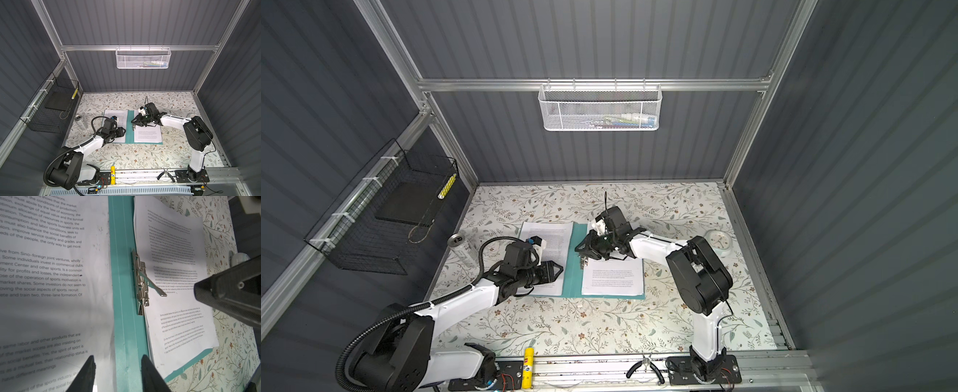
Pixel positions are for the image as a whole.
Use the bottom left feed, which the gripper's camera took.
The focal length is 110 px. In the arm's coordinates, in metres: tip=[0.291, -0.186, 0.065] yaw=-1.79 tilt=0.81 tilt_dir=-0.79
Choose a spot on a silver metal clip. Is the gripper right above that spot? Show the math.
Silver metal clip: pixel (142, 281)
Going straight down, the gripper lands at: (96, 349)
Offset right in the image ≈ 0.071 m
Offset up in the image ≈ 0.087 m
Image right, in the arm's axes = (cos(yaw), sin(yaw)) = (cos(-1.79), sin(-1.79)) = (-0.217, -0.976)
Image up, in the arm's axes = (-sin(yaw), cos(yaw)) = (0.976, -0.217)
Move = offset right × image right + offset up × image up = 0.071 × (-0.217, -0.976) + 0.087 × (0.976, -0.217) = (0.070, -0.088) m
Target = tip + move = (0.291, -0.186) + (0.070, -0.088) = (0.361, -0.274) m
Length of the move = √(0.070² + (-0.088)²) = 0.112 m
Lined up (within 0.02 m)? 0.112 ≥ 0.02, so no
